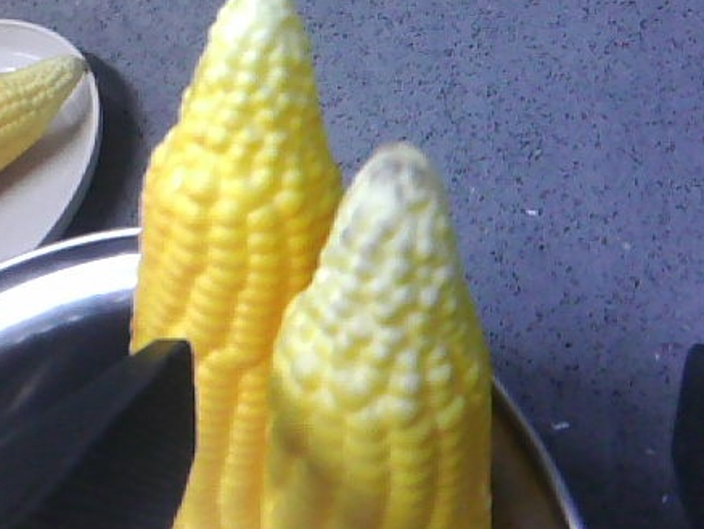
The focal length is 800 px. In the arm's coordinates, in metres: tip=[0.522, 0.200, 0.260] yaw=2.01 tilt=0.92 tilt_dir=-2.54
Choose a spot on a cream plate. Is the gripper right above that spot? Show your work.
Cream plate: pixel (28, 203)
Spot straight below the gripper: (458, 426)
Offset right in the image ≈ -0.251 m
Offset up in the image ≈ 0.170 m
Image right, in the arm's axes = (cos(yaw), sin(yaw)) = (cos(2.01), sin(2.01)) = (-0.425, 0.905)
Image up, in the arm's axes = (-sin(yaw), cos(yaw)) = (-0.905, -0.425)
Move = offset right · image right + offset up · image up = -0.251 · (-0.425, 0.905) + 0.170 · (-0.905, -0.425) = (-0.047, -0.299) m
Target = tip + move = (0.522, 0.200) + (-0.047, -0.299) = (0.475, -0.099) m
Length of the move = √((-0.047)² + (-0.299)²) = 0.303 m
Lined up (within 0.02 m)? 0.303 ≥ 0.02, so no
